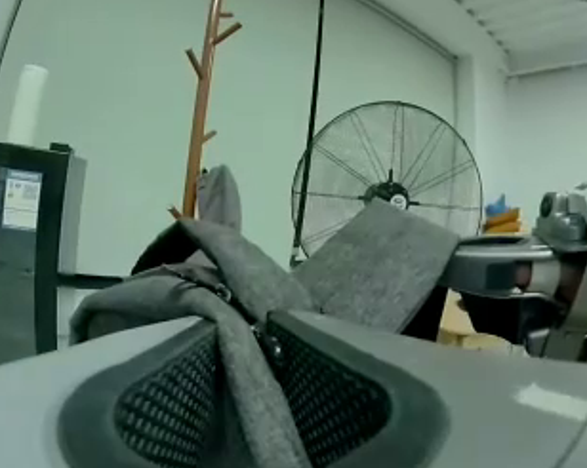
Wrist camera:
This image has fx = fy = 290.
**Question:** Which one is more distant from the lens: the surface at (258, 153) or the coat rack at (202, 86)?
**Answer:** surface at (258, 153)

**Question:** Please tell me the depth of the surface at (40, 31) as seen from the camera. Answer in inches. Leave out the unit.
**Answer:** 31.5

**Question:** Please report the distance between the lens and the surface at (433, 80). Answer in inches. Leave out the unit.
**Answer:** 93.3

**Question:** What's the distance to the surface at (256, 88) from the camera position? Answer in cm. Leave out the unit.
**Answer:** 147.0

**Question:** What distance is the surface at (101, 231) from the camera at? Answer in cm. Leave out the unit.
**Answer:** 117.9

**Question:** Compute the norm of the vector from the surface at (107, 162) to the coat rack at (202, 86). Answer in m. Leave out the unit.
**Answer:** 0.805

